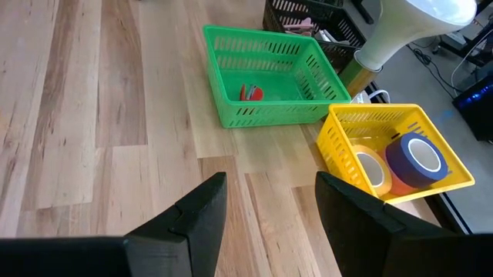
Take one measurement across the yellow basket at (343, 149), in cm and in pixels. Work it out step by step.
Real size ~ 15.4 cm
Opposite edges: (321, 153), (454, 153)
Apparent size = 454 - 321 = 133 px
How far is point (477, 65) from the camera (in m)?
2.868
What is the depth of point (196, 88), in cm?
29.2
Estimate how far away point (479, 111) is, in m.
2.294
